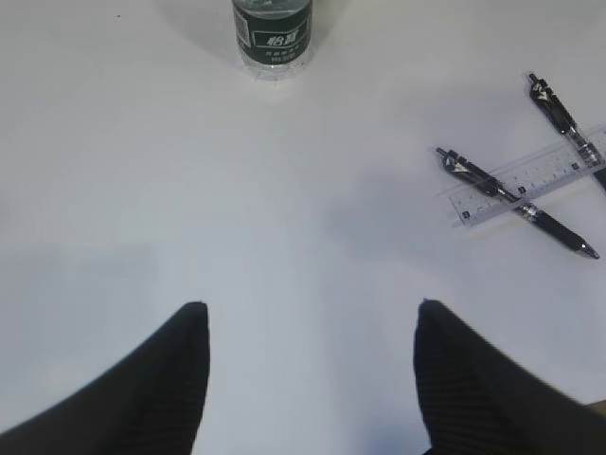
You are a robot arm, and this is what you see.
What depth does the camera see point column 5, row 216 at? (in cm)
35.4

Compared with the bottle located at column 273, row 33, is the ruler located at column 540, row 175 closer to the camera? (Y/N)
N.

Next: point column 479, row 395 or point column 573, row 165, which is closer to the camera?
point column 479, row 395

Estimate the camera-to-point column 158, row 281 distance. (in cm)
34.7

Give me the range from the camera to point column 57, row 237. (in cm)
35.2

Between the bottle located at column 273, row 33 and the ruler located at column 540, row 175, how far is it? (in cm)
24.1

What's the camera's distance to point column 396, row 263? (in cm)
35.9

